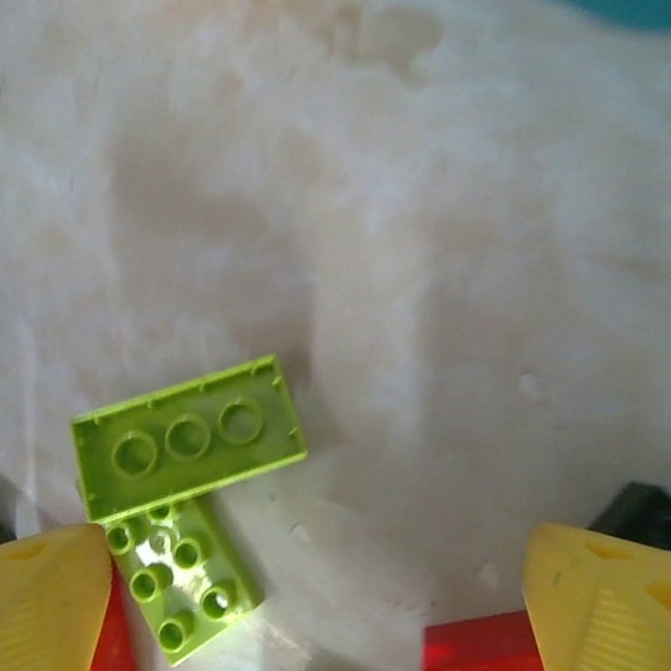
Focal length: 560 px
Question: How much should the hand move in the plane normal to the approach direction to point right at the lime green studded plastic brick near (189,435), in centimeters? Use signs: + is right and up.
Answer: (-3.7, -2.3)

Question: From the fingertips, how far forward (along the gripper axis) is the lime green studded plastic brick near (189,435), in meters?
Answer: 0.066

